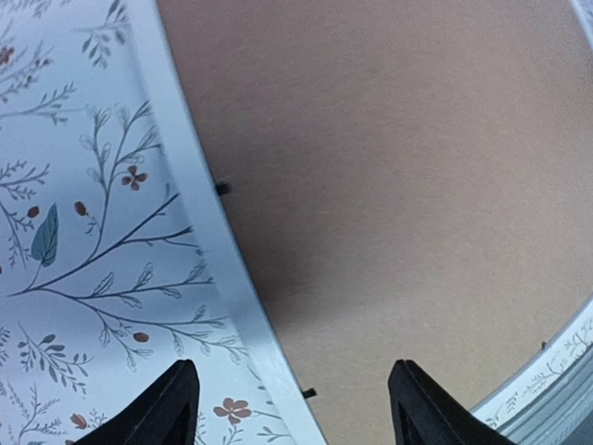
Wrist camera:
[request] Estimate how far from the lens the surface at x=236, y=299 is. Measure in cm. Answer in JSON.
[reply] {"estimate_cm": 14.5}
[request] Estimate how far the surface at x=301, y=223 lies from the surface at x=212, y=390 in the physical scene. Measure in cm. Answer in JSON.
[reply] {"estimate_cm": 10.1}
[request] How far does the camera sit from the surface at x=301, y=223? Measure in cm. Answer in JSON.
[reply] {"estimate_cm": 14.9}
[request] Which of these is closer to the viewer: the surface at x=523, y=432 or the surface at x=299, y=107? Answer in JSON.
[reply] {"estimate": "surface at x=299, y=107"}
[request] I'm checking: the surface at x=212, y=390 further than 8 centimetres from the camera? Answer in JSON.
[reply] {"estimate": true}
